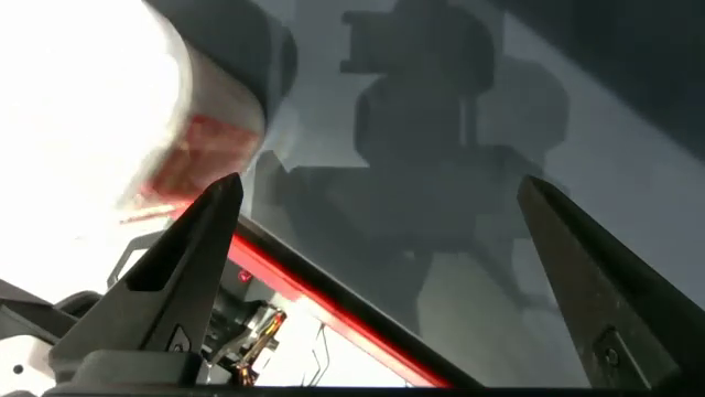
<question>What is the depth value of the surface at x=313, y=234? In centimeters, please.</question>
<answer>Approx. 15.9 centimeters.</answer>
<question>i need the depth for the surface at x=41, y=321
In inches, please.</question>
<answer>Approx. 11.9 inches.</answer>
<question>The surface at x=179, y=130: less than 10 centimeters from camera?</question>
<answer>Yes.</answer>
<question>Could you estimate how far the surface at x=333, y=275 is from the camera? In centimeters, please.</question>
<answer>Approx. 16.1 centimeters.</answer>
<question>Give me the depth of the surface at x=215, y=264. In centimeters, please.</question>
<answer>Approx. 10.4 centimeters.</answer>
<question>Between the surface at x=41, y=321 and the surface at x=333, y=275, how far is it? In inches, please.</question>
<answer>Approx. 11.6 inches.</answer>
